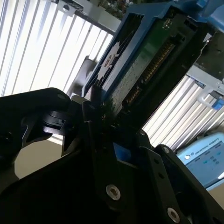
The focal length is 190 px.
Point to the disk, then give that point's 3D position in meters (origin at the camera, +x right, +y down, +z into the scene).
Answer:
(139, 51), at (0.018, -0.039, 0.120)

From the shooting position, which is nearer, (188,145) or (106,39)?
(106,39)

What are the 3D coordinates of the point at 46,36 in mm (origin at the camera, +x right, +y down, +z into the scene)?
(-148, -170, 410)

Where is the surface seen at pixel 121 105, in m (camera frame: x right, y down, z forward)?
(0.006, -0.004, 0.113)

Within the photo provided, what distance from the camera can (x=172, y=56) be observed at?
0.324 ft

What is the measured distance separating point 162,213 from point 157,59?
0.074 metres

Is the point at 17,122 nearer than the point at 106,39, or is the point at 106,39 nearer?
the point at 17,122

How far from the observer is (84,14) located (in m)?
0.261

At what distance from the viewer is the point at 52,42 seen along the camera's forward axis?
417mm

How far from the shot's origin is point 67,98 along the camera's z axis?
110mm

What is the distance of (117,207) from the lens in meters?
0.063

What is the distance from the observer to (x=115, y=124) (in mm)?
115

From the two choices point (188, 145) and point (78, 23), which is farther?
point (188, 145)

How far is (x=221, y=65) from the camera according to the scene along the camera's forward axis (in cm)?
32.9

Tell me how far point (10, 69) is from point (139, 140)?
44.2cm

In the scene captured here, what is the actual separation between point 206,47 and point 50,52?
343 mm

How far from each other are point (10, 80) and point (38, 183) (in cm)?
47.2

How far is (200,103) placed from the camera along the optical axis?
520 mm
